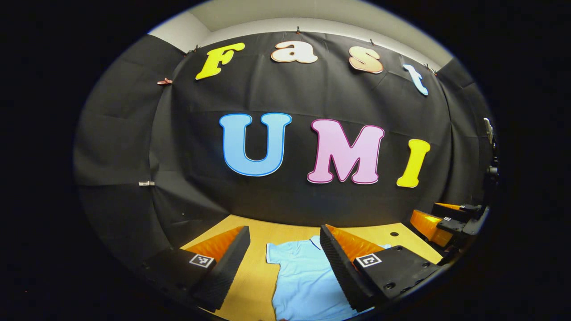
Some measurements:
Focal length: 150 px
Q1. How far back from the spot at pixel (334, 247) is the black cloth wall near (312, 201) along the optical axis? Reply in plain English.
A1. 57.1 cm more distance.

Q2. is the spot at pixel (345, 130) further away than 40 cm from cam
Return a boolean.
A2. true

Q3. depth of the spot at pixel (353, 74)
Reply in plain English.
A3. Close to 54.1 cm.

Q4. Estimate the camera's range to the spot at pixel (263, 242). Reply in plain English.
A4. I'd estimate 55.1 cm.

Q5. Say the depth of the spot at pixel (372, 105). Reply in plain English.
A5. The depth is 55.7 cm.

Q6. I'm wondering how far the black cloth wall near (312, 201) is from the spot at pixel (372, 105). Reply in plain English.
A6. About 60.8 cm apart.

